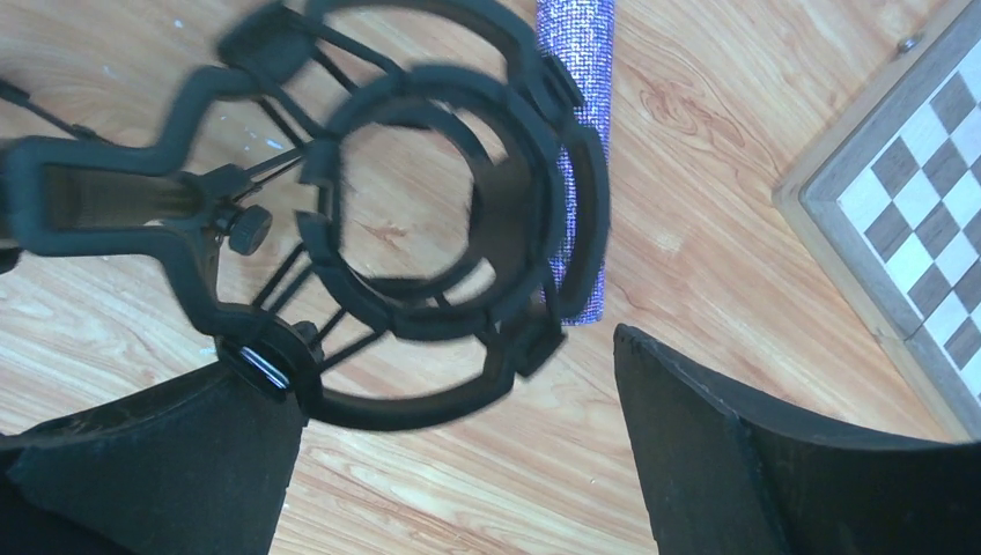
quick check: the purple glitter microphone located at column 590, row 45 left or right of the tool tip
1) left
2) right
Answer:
2
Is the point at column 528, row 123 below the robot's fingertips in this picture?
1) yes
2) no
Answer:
2
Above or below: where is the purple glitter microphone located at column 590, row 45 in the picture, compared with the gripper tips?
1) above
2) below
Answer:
1
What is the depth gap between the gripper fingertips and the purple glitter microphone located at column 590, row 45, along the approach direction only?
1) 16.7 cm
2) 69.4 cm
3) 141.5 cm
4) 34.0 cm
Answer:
1
